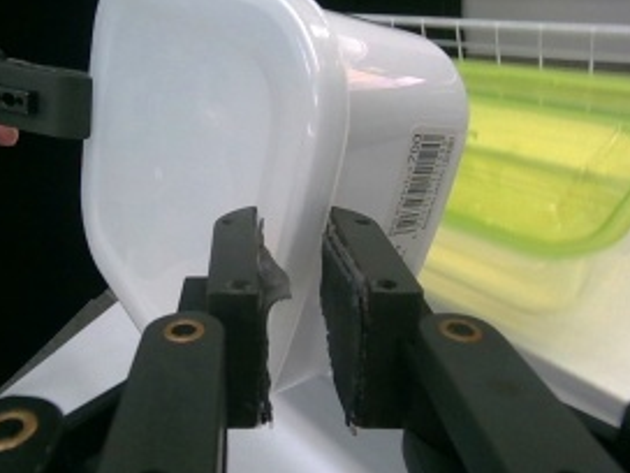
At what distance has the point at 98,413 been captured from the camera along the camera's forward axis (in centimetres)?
5.9

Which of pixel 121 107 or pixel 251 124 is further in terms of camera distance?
pixel 121 107

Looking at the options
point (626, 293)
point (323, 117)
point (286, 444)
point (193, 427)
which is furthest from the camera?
point (286, 444)

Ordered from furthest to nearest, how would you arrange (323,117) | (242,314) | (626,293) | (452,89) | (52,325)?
(52,325)
(626,293)
(452,89)
(323,117)
(242,314)

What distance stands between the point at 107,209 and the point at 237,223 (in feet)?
0.38

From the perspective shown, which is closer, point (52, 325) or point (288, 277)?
point (288, 277)

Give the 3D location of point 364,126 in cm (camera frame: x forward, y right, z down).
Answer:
(11.3, 1.1, -2.4)

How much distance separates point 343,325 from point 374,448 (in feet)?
1.15

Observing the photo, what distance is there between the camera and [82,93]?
17.5cm

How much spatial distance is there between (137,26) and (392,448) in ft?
1.15

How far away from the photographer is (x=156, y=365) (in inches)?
2.37

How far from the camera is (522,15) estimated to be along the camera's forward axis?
1805 millimetres

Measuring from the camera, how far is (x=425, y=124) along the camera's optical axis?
0.439 feet

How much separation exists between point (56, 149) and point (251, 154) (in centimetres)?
99.9

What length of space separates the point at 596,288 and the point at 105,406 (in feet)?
0.71

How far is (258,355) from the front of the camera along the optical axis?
0.07 m

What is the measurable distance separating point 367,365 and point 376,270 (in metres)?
0.01

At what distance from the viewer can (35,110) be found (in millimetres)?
172

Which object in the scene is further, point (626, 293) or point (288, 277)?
point (626, 293)

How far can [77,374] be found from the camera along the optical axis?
531mm

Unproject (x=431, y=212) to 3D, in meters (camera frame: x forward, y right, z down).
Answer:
(0.161, 0.035, -0.008)

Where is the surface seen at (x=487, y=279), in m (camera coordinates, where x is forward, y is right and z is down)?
(0.240, 0.077, 0.019)

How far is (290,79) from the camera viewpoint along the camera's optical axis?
96mm
